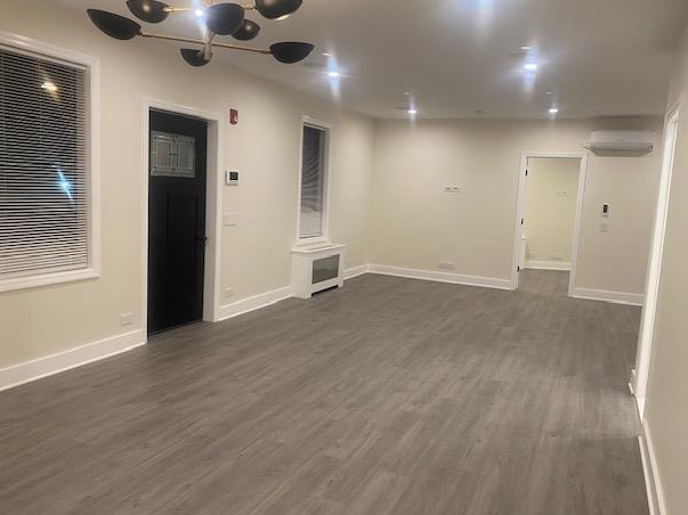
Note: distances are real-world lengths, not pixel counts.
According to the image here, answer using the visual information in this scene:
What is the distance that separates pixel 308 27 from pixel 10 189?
94.5 inches

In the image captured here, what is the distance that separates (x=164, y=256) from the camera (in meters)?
5.12

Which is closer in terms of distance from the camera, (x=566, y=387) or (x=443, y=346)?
(x=566, y=387)

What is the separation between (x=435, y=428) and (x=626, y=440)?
3.89 ft

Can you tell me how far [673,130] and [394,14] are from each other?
2.15 metres

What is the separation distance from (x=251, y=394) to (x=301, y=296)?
332 centimetres

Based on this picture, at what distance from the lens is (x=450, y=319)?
634cm

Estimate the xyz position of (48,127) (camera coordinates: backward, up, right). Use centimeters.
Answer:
(-384, 94, -213)

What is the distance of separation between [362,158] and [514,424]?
241 inches

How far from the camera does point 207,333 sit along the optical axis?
5266 mm

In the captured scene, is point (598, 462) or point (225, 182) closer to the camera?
point (598, 462)

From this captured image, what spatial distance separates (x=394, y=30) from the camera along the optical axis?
402cm

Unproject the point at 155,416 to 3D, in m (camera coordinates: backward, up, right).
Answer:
(-3.36, -1.00, -1.18)

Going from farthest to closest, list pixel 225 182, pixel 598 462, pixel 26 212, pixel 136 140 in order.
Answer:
1. pixel 225 182
2. pixel 136 140
3. pixel 26 212
4. pixel 598 462

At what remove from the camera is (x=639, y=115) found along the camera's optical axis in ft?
24.6

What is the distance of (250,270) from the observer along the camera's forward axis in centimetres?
623

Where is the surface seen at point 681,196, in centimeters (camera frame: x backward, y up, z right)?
(-290, 33, 182)

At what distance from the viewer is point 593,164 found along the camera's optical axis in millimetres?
7877

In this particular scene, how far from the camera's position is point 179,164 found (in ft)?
17.1

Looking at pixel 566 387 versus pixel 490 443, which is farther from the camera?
pixel 566 387

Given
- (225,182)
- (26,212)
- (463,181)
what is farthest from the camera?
(463,181)

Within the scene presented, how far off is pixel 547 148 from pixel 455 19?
5052 mm

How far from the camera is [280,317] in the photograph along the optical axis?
6.04 meters
